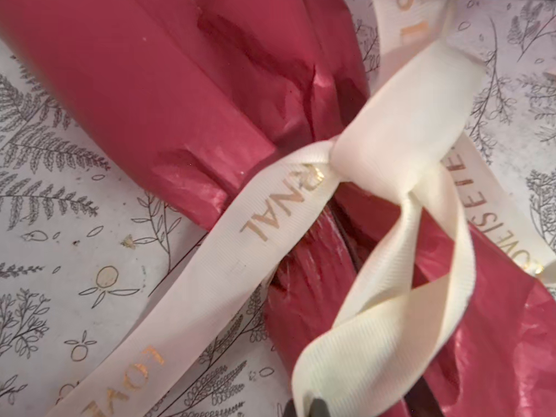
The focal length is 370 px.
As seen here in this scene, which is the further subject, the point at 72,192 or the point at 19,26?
the point at 72,192

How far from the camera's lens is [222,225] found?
0.407 ft

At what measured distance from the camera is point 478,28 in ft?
0.647

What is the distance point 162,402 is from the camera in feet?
0.471

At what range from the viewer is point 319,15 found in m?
0.145

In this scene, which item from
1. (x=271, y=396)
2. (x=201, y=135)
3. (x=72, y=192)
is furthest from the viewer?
(x=72, y=192)

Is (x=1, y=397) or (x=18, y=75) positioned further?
(x=18, y=75)

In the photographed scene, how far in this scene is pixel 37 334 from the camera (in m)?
0.150

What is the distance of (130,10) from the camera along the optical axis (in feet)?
0.408

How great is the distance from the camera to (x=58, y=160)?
17.1 centimetres

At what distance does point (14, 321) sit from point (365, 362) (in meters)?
0.137

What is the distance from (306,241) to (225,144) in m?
0.041

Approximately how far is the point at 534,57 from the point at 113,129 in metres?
0.214

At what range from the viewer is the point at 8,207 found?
16.5 cm

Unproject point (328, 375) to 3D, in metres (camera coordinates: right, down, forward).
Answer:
(0.013, 0.038, 0.090)

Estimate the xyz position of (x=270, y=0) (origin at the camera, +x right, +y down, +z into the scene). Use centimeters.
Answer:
(-0.2, -7.0, 13.3)

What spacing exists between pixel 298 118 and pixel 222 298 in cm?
6.7
